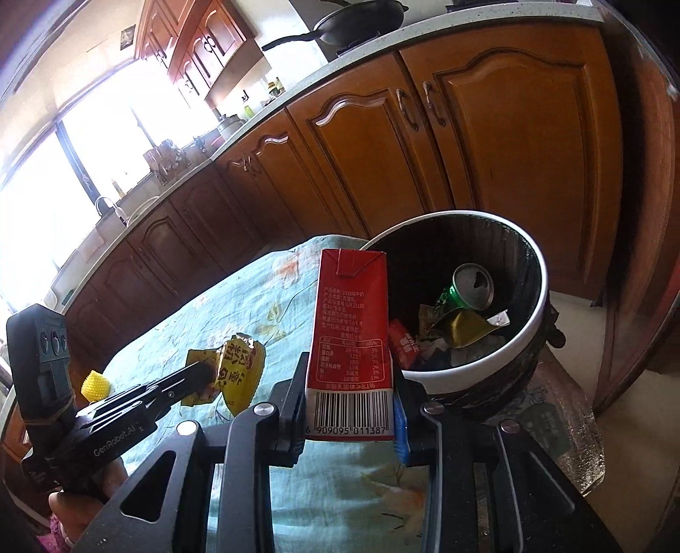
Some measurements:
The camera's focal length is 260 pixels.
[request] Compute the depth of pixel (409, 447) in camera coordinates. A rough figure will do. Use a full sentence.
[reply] The distance from the camera to pixel (409, 447) is 67mm.
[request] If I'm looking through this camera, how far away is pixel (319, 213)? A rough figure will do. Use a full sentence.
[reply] The range from the camera to pixel (319, 213) is 1090mm.
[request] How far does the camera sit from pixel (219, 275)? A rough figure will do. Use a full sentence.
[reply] In camera coordinates, pixel (219, 275) has a depth of 1575mm.
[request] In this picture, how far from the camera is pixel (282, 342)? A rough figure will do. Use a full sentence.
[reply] Pixel (282, 342) has a depth from the camera of 279mm.
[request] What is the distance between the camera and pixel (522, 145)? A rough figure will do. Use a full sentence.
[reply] Along the camera's viewing axis, pixel (522, 145) is 400mm out.
